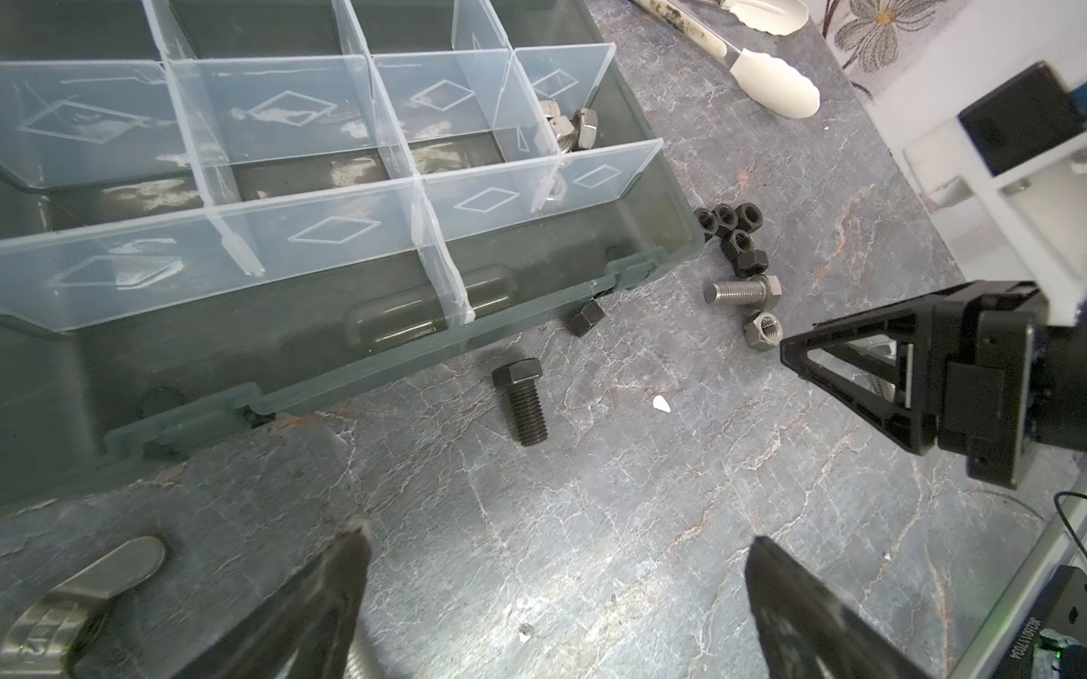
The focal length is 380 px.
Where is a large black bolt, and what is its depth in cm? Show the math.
Location: (515, 378)
Edges: (513, 362), (540, 442)
Span in the image = sqrt((540 - 513)^2 + (442 - 362)^2) = 84 px
True span: about 4.0 cm
Distance from the camera = focal length * true span / span in the image = 380 * 4.0 / 84 = 18.1 cm
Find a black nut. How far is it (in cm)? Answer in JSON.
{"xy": [753, 262], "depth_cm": 27.5}
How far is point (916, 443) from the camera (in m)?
0.17
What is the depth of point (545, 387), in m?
0.21
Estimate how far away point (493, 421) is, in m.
0.20
